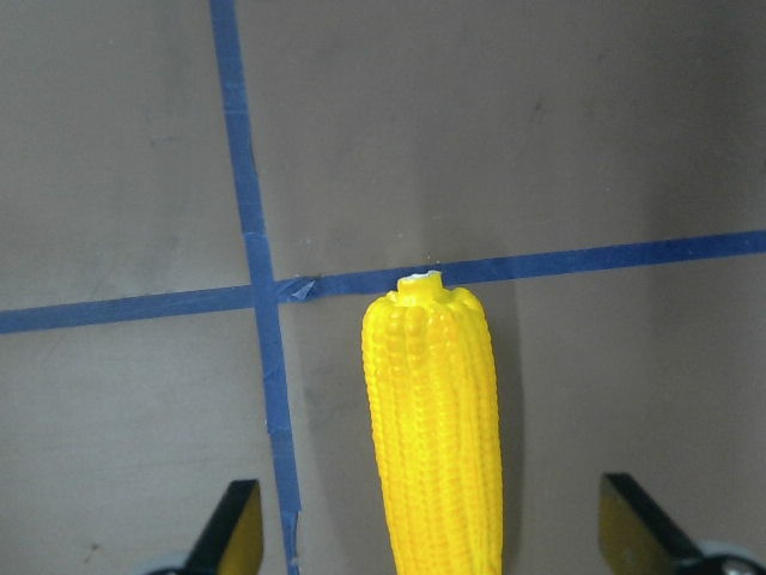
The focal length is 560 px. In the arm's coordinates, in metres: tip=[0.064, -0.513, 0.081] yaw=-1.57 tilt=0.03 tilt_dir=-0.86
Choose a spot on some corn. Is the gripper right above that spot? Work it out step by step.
Corn: at (426, 347)
Going straight down, the gripper lands at: (417, 438)
Offset right in the picture: about 0.004 m
Offset up in the picture: about 0.033 m
Picture right, in the arm's axes = (cos(yaw), sin(yaw)) = (cos(-1.57), sin(-1.57)) = (0.001, -1.000)
Picture up, in the arm's axes = (-sin(yaw), cos(yaw)) = (1.000, 0.001)
Move = offset right * picture right + offset up * picture up = 0.004 * (0.001, -1.000) + 0.033 * (1.000, 0.001) = (0.033, -0.004) m
Target = tip + move = (0.064, -0.513) + (0.033, -0.004) = (0.097, -0.517) m
Length of the move = sqrt(0.033^2 + (-0.004)^2) = 0.033 m
Lined up (within 0.02 m)? 0.033 >= 0.02, so no
